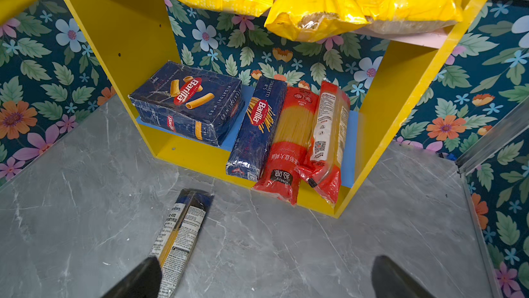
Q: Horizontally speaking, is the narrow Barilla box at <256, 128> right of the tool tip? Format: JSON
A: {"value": false}
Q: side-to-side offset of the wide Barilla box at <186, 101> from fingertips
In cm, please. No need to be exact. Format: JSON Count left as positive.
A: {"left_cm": 16}
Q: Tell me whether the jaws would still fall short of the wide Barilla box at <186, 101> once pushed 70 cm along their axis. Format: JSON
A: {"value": false}
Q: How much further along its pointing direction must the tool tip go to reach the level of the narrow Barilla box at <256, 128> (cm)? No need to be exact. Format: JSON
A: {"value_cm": 33}
